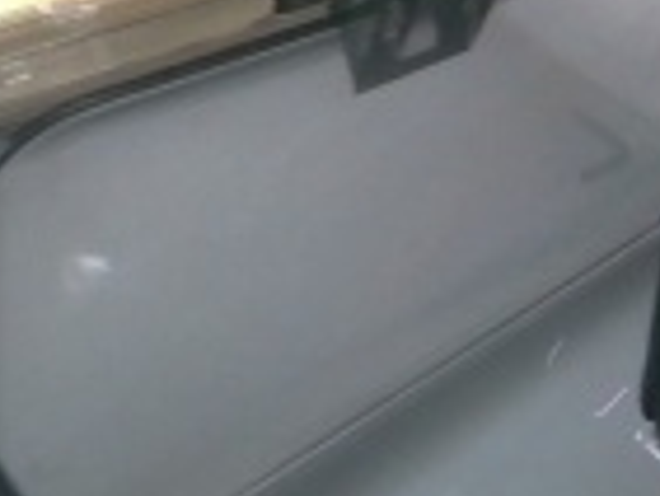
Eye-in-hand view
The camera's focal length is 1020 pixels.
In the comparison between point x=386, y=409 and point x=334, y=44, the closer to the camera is point x=334, y=44.
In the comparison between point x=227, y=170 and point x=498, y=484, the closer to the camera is point x=227, y=170.
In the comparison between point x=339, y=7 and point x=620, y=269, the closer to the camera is point x=339, y=7.
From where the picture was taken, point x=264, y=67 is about 92 mm away.
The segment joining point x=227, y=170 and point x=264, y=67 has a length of 12 mm.
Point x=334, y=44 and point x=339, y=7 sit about 4 mm from each other.
